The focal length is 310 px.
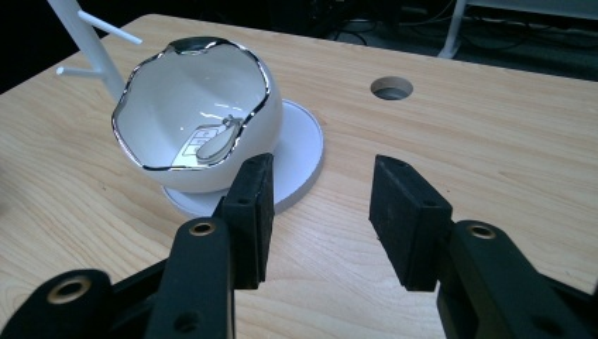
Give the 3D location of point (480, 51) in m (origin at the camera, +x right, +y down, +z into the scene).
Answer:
(0.925, -0.598, 1.549)

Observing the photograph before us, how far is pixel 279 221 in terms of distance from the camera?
0.867 feet

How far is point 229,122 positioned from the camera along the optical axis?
29.6cm

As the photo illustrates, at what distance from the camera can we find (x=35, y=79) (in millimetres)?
499

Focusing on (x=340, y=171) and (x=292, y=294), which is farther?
(x=340, y=171)

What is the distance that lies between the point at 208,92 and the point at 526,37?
191.1cm

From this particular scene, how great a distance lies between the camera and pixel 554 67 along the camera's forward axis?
140.2cm

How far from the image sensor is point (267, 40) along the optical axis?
0.492 m

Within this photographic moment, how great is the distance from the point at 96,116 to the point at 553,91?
1.819ft

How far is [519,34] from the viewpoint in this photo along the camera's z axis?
1612 mm

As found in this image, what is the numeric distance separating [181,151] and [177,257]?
23.5 cm

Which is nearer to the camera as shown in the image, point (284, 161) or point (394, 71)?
point (284, 161)

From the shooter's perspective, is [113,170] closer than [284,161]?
No

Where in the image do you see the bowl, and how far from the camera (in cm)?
(193, 116), 30.2 cm

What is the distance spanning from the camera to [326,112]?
0.353m

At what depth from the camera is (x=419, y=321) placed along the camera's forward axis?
7.92 inches

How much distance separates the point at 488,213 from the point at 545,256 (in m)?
0.045

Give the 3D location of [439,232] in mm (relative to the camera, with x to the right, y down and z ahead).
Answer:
(34, 15, 75)
